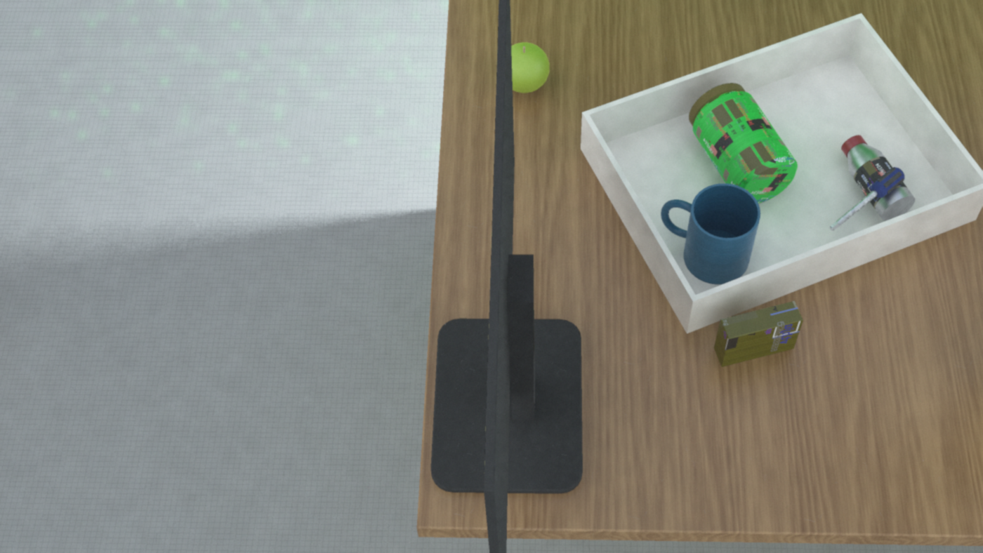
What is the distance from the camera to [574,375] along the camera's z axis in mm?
1556

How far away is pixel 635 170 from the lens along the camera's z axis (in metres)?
1.72

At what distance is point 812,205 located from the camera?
5.509 ft

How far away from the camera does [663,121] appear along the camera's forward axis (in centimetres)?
175.4

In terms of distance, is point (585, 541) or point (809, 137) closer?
point (809, 137)

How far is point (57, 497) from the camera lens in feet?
7.50

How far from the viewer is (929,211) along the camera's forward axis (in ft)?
5.21

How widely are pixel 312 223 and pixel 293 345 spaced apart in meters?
0.27

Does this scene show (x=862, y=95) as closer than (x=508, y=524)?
No

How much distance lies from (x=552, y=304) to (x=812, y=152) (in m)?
0.40

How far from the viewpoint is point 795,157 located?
1.72 metres

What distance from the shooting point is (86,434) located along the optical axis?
7.695 ft

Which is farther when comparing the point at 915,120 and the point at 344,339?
the point at 344,339

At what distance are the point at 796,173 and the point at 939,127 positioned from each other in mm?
181

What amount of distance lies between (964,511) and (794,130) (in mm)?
538

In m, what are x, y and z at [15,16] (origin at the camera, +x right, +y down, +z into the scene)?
(-1.017, -0.556, 2.870)

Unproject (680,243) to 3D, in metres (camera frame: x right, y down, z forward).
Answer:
(0.233, -0.041, 1.656)
